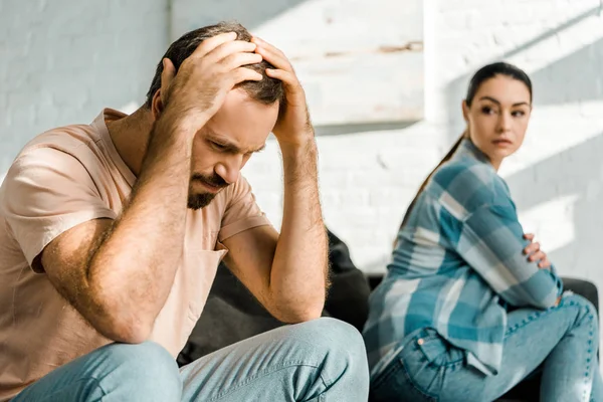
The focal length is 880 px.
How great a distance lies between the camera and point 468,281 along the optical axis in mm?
2432

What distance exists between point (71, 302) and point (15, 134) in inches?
110

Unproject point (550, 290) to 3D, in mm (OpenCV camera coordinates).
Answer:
(668, 242, 2363)

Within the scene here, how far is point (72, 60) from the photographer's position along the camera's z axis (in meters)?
3.84

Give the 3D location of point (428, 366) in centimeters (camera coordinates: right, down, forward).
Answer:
(33, 43, 227)

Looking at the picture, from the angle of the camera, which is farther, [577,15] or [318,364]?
[577,15]

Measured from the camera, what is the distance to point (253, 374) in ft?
4.83

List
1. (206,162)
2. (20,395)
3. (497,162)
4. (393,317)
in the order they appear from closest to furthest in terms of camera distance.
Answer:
(20,395) < (206,162) < (393,317) < (497,162)

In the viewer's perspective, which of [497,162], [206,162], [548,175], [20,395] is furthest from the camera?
[548,175]

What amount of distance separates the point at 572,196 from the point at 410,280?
114 centimetres

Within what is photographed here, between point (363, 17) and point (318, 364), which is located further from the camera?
point (363, 17)

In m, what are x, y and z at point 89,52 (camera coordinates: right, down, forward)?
(-0.92, -0.64, 3.82)

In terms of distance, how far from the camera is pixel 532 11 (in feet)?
11.0

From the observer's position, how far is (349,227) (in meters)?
3.49

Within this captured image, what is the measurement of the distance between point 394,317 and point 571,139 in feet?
4.36

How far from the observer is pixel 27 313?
1.46m

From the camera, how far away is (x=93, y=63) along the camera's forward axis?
3.81 m

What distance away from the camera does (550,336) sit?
2.37m

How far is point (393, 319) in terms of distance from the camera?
2.39 m

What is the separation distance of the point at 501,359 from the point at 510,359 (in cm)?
2

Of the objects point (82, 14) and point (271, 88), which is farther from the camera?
point (82, 14)

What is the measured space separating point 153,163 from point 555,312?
4.59 feet

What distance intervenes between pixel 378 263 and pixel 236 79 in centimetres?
209
